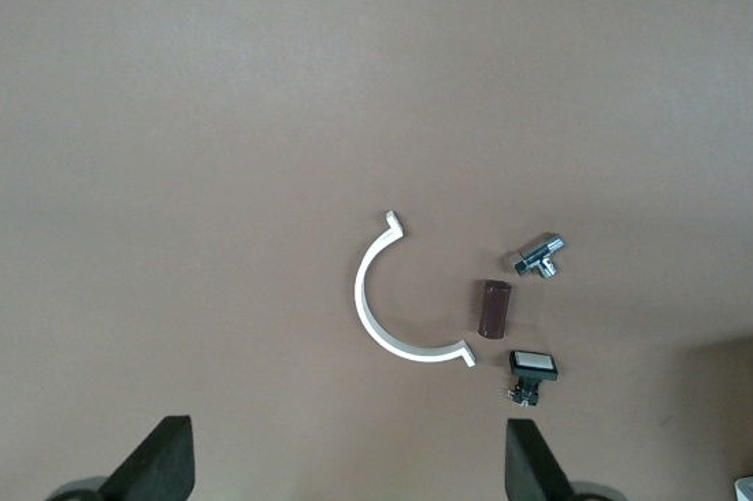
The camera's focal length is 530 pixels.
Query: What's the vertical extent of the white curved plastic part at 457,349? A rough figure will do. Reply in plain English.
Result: I'd say 2 centimeters.
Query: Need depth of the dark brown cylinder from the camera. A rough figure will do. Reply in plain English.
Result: It's roughly 59 centimeters from the lens.
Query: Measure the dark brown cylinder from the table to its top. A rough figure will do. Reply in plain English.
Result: I'd say 2 centimeters.
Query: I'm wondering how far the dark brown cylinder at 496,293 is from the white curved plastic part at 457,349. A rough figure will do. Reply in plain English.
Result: About 8 centimeters, straight-line.
